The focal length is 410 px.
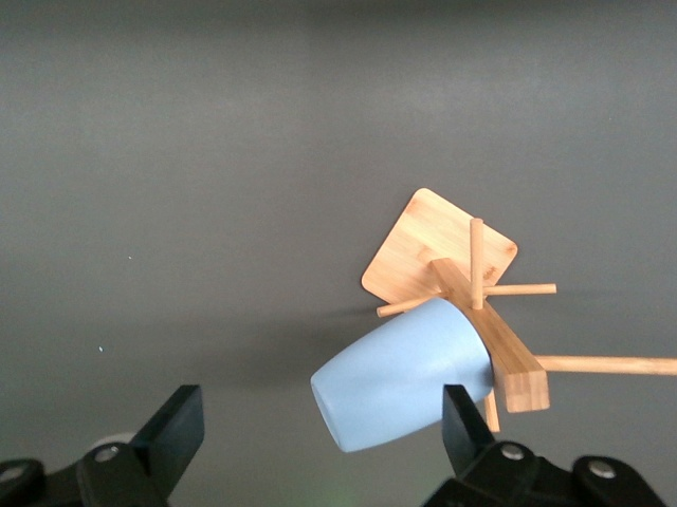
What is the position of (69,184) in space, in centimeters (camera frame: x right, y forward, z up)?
(-39.3, 58.5, 10.2)

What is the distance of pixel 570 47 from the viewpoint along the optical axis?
1.673ft

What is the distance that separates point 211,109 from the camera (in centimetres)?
55.4

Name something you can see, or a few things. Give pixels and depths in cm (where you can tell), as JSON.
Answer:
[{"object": "cup", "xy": [407, 386], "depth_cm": 25.6}, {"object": "rack", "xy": [455, 259]}]

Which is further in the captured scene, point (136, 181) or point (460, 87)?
point (136, 181)

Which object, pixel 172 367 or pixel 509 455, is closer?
pixel 509 455

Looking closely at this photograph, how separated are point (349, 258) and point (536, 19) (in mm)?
386

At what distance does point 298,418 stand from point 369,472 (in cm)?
13.9

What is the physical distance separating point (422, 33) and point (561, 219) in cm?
30.4

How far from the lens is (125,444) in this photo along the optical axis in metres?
0.115

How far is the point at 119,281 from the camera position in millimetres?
604

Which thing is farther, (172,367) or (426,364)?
(172,367)

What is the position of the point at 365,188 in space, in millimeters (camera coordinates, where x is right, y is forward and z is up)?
(33, 557, 91)

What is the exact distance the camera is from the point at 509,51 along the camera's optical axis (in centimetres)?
51.6

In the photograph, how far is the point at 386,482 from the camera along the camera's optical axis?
628mm

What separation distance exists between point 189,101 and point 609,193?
575 millimetres

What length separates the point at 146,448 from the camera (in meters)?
0.114

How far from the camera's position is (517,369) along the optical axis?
24.3cm
